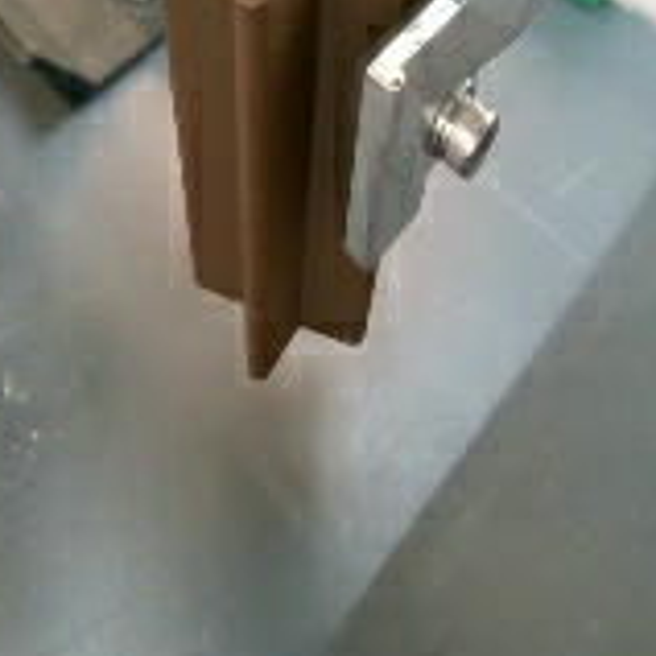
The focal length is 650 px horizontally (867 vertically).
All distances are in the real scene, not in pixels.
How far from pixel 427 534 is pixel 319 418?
0.165ft

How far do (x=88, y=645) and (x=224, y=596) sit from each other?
1.74 inches

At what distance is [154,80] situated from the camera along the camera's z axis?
0.990 feet

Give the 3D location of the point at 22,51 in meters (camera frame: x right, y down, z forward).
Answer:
(-0.129, -0.088, 0.254)

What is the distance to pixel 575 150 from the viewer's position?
30.2cm

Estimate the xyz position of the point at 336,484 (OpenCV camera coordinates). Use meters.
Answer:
(0.002, 0.041, 0.231)

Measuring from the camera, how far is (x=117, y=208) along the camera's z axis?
27.0 centimetres

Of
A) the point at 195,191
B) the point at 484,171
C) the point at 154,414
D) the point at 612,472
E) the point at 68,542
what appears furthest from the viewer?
the point at 484,171

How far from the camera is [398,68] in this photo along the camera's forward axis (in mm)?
101

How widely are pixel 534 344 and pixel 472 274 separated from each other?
31 millimetres

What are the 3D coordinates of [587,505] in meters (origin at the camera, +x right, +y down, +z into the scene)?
(0.069, 0.035, 0.184)

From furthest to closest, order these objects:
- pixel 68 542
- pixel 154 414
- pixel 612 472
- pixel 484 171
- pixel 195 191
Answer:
pixel 484 171 > pixel 154 414 > pixel 68 542 > pixel 612 472 > pixel 195 191

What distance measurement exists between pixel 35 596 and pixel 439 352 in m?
0.16

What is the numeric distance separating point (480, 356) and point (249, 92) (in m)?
0.16

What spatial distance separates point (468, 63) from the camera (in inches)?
4.02

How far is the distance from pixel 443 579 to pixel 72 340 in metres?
0.15

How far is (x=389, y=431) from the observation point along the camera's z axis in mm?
240

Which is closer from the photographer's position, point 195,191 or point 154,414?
point 195,191

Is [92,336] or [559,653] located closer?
[559,653]

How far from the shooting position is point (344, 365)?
0.25 meters

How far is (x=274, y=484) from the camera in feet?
0.75

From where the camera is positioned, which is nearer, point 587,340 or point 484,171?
point 587,340

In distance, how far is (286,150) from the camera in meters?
0.13
